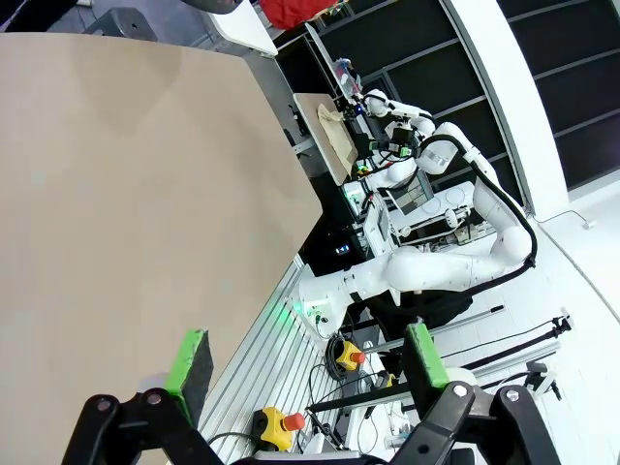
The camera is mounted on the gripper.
Q: Along the viewing direction, how far away is pixel x=516, y=147? In m, please.
A: 3.89 meters
Q: What distance is there between pixel x=575, y=27 and pixel x=526, y=309? In m, please.
A: 3.75 meters
Q: What distance separates pixel x=139, y=266 from the camera? In m, please.
A: 0.43 meters
Q: Tell me the distance between the camera and pixel x=41, y=91. In m, please.
A: 0.34 meters
Q: How far from the camera would you say pixel x=170, y=245 is? In m, please.
A: 0.49 meters
Q: Need depth of pixel x=575, y=27 from the camera. In m, please.
A: 3.04 meters
Q: From where this photo was taken, how far away is pixel x=544, y=174? In m, please.
A: 3.89 meters
